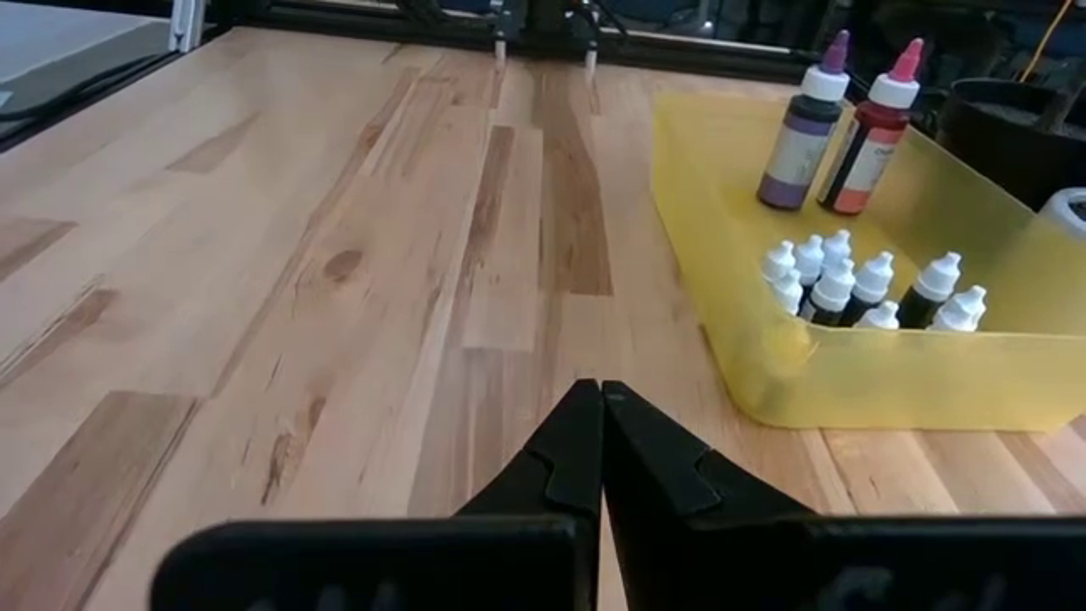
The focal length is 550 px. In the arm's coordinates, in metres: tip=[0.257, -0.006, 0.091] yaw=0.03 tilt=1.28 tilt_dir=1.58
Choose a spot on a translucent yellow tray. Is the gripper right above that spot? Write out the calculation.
Translucent yellow tray: at (883, 367)
Going straight down, the gripper lands: below the picture
Offset right in the picture ≈ 0.133 m
Offset up in the picture ≈ 0.088 m
Picture right, in the arm's axes = (cos(yaw), sin(yaw)) = (cos(0.03), sin(0.03)) = (1.000, 0.030)
Picture up, in the arm's axes = (-sin(yaw), cos(yaw)) = (-0.030, 1.000)
Move = offset right × picture right + offset up × picture up = 0.133 × (1.000, 0.030) + 0.088 × (-0.030, 1.000) = (0.130, 0.092) m
Goal = tip + move = (0.257, -0.006) + (0.130, 0.092) = (0.387, 0.086) m
Distance to move = √(0.130² + 0.092²) = 0.159 m
Lined up (within 0.02 m)? 0.159 ≥ 0.02, so no
